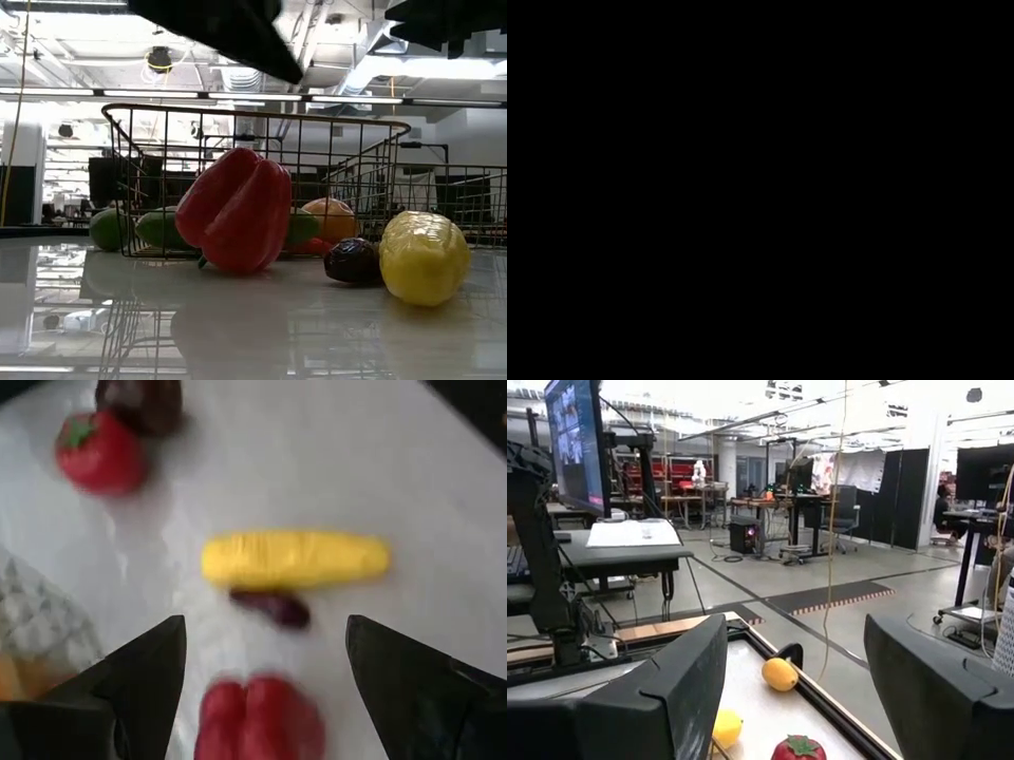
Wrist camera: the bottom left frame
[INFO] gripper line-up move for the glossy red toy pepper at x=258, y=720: 0.0 cm left and 5.0 cm down.
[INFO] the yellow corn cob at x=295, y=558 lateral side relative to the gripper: Right.
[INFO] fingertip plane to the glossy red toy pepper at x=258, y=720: 1.6 cm.
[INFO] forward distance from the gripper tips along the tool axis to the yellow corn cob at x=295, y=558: 10.2 cm.
